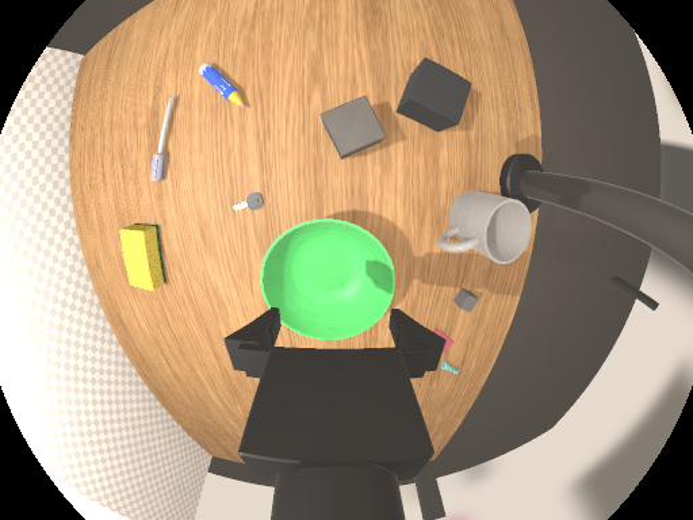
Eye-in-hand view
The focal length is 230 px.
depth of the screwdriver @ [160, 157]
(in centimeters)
21.6cm, roughly.
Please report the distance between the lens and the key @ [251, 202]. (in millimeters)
I'd estimate 261mm.
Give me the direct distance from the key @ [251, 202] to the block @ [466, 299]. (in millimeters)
My estimate is 322mm.
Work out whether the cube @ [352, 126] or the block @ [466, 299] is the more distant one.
That would be the block.
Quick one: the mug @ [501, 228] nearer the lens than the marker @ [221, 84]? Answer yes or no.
no
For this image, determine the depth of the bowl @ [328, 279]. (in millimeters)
Roughly 301mm.
